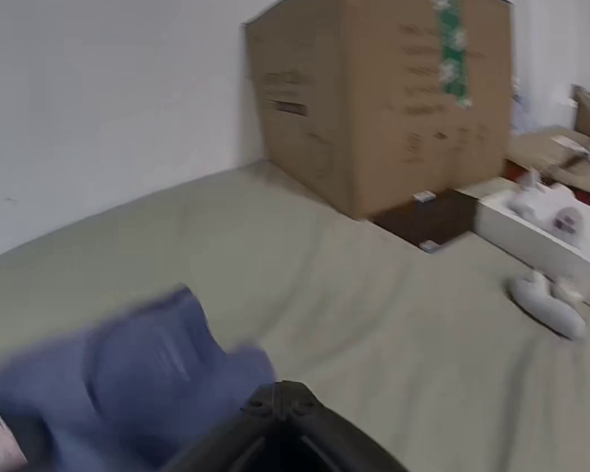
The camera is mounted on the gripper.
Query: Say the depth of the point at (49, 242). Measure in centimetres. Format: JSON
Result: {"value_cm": 82.1}
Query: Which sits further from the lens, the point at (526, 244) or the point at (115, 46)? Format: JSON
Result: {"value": "point at (115, 46)"}
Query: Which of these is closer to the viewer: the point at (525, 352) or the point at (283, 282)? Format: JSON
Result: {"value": "point at (525, 352)"}
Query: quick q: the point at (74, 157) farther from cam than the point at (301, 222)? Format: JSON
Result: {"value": true}
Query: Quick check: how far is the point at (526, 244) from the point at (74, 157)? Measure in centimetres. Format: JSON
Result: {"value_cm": 120.5}
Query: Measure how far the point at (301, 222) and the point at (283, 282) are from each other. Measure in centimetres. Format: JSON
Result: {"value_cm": 21.0}
